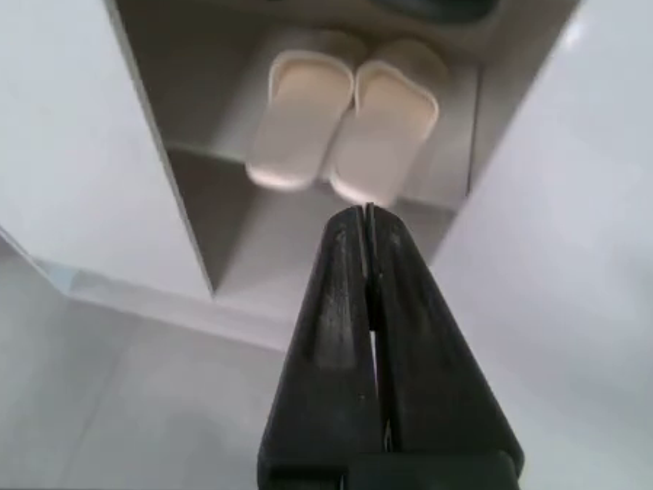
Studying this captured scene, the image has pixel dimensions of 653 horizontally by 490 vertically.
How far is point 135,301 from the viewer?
0.761m

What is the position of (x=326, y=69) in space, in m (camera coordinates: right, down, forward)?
(0.000, -0.182, 0.492)

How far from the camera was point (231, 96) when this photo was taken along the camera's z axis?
51.1 centimetres

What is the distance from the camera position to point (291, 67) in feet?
1.631

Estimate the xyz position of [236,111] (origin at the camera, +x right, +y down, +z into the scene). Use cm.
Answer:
(-9.5, -14.1, 50.2)

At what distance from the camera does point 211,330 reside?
74.2 centimetres

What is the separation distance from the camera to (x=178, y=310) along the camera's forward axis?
74.1 cm

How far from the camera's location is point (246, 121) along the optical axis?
1.633 ft

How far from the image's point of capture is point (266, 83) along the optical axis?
0.515m

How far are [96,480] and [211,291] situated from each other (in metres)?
0.311

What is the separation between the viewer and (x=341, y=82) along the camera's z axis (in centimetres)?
49.2

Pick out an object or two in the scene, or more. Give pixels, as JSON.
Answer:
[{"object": "white slippers", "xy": [348, 111]}]
